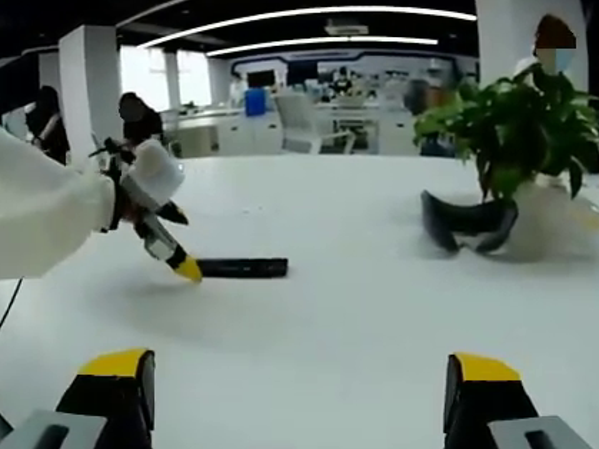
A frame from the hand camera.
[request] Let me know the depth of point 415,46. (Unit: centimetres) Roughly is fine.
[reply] about 418 cm
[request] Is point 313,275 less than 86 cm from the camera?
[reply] yes
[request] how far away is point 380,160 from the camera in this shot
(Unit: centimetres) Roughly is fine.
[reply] about 102 cm
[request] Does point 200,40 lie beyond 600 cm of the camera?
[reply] no
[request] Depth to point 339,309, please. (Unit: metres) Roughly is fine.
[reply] about 0.36 m
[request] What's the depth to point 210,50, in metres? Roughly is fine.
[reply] about 4.57 m
